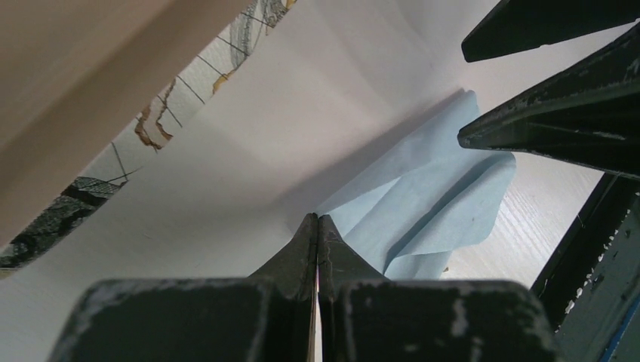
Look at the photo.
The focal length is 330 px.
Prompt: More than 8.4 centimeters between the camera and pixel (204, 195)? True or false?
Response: true

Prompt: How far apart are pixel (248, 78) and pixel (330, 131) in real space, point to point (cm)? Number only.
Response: 4.7

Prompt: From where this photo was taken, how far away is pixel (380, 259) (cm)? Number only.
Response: 17.8

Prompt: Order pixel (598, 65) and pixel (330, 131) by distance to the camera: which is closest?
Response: pixel (598, 65)

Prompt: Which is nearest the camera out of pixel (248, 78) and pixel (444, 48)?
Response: pixel (248, 78)

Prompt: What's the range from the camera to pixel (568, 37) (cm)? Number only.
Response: 14.9

